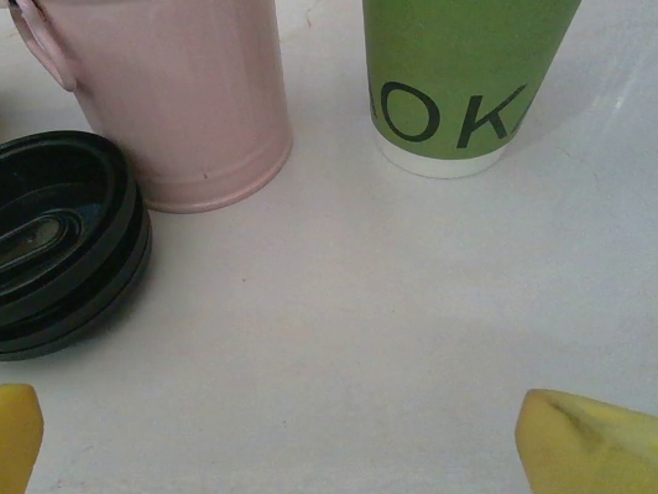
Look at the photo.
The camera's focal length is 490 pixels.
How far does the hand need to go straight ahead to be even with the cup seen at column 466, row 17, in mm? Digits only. 98
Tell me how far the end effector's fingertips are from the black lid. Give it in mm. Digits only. 137
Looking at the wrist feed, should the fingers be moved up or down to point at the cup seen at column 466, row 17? up
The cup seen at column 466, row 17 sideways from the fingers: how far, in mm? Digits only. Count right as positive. 59
